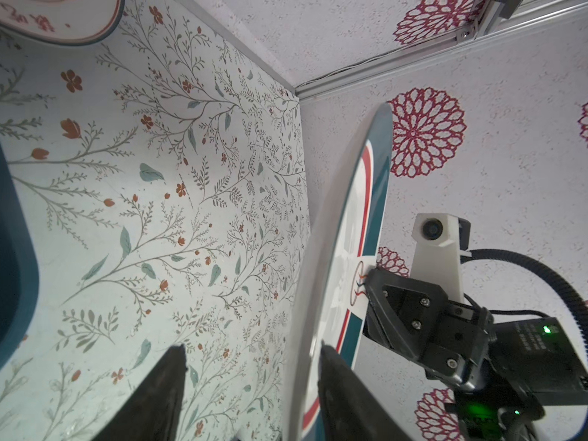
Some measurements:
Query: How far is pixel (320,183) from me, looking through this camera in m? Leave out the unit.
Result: 0.81
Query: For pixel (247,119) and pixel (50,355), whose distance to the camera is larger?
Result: pixel (247,119)
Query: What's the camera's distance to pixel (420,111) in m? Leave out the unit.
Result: 0.69
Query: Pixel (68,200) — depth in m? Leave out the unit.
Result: 0.18
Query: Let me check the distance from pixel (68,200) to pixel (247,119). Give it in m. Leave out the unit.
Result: 0.33
